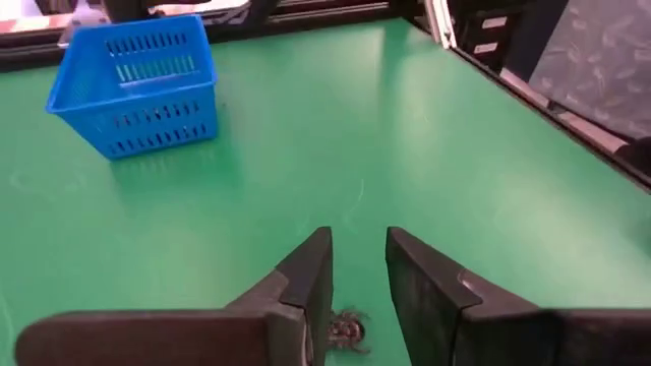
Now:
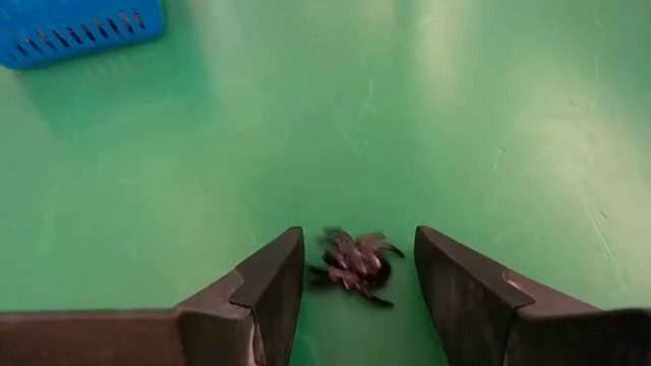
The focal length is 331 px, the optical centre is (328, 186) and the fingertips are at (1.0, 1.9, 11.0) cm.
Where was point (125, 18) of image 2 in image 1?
[194, 127]
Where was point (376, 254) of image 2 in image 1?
[355, 321]
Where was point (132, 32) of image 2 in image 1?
[196, 136]
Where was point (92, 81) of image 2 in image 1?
[165, 170]
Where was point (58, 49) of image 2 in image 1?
[144, 146]
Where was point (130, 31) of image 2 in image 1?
[195, 135]
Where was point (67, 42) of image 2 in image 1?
[152, 142]
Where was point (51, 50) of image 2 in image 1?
[140, 147]
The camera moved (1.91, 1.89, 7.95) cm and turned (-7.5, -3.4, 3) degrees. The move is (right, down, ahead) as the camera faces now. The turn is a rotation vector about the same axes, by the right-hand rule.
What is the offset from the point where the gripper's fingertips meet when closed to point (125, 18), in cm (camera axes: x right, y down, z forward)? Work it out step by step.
Match in image 1: (194, 127)
Lens distortion: small
With the camera's turn undone = (194, 127) rotated by (7.5, 3.4, -3) degrees = (209, 90)
Disparity in x = 209 − 125 = 84 px
Pixels from centre = 209 − 328 = -119 px
Depth = (focal length × move right − pixels from centre × move ahead) / disparity = (331 × 1.91 − (-119) × 7.95) / 84 = (632.21 − (-946.05)) / 84 = 1578.26 / 84 = 18.8 cm
Right of the camera ≈ -11.7 cm
Down from the camera ≈ -9.7 cm
Offset = (right, down, depth) − fingertips = (-11.7, -9.7, 18.8) − (1.0, 1.9, 11.0) = (-12.7, -11.6, 7.8) cm
Is that point where the fingertips would close? no
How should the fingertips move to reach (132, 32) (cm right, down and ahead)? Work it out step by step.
Match in image 1: (196, 136)
Lens distortion: small
With the camera's turn undone = (196, 136) rotated by (7.5, 3.4, -3) degrees = (211, 99)
Disparity in x = 211 − 132 = 79 px
Pixels from centre = 211 − 328 = -117 px
Depth = (focal length × move right − pixels from centre × move ahead) / disparity = (331 × 1.91 − (-117) × 7.95) / 79 = (632.21 − (-930.15)) / 79 = 1562.36 / 79 = 19.8 cm
Right of the camera ≈ -12.0 cm
Down from the camera ≈ -9.3 cm
Offset = (right, down, depth) − fingertips = (-12.0, -9.3, 19.8) − (1.0, 1.9, 11.0) = (-13.0, -11.2, 8.8) cm
Is that point where the fingertips would close? no
